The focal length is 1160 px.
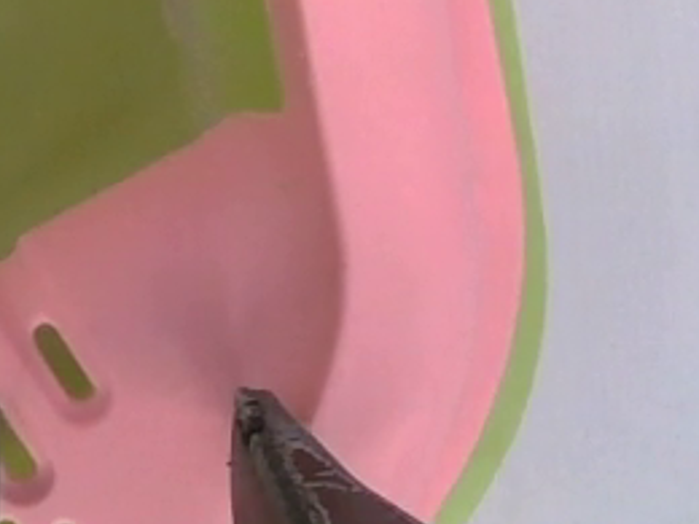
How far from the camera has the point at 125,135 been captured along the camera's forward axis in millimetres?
233

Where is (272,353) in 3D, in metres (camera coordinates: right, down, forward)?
(-0.011, 0.013, 0.165)

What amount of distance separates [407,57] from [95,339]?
0.060 metres

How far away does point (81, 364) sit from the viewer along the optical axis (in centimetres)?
16.7

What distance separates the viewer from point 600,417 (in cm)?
30.5

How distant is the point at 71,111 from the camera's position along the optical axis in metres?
0.231

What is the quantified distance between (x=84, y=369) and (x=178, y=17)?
0.090 meters

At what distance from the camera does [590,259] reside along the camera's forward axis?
11.54 inches

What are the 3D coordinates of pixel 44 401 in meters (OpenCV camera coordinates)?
(-0.045, 0.021, 0.165)

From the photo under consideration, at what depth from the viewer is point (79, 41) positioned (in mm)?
229

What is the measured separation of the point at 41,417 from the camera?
0.537ft

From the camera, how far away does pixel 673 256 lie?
11.91 inches

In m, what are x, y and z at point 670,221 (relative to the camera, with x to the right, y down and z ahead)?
(0.076, -0.010, 0.300)

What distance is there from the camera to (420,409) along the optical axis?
0.551 feet
